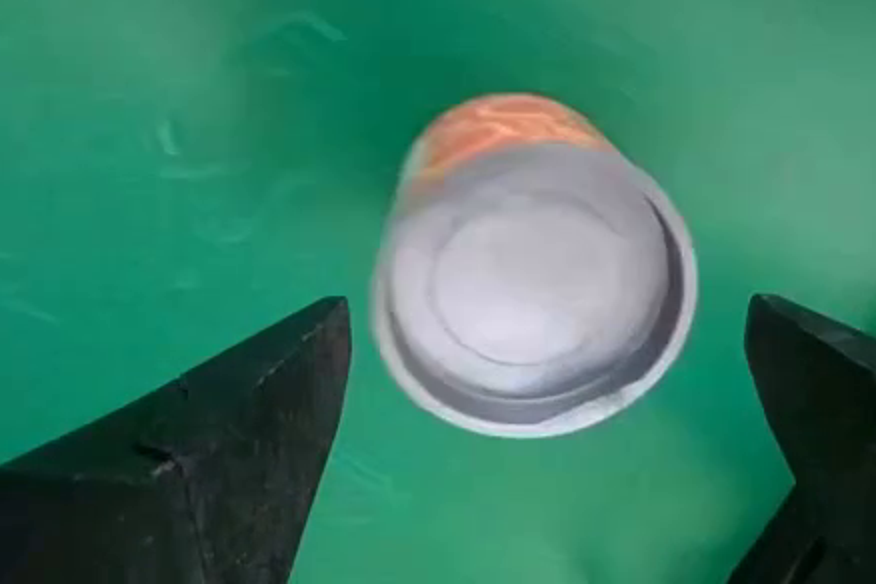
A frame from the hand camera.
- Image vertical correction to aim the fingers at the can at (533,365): down
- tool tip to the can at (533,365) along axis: 1.6 cm
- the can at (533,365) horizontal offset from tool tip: 0.4 cm left
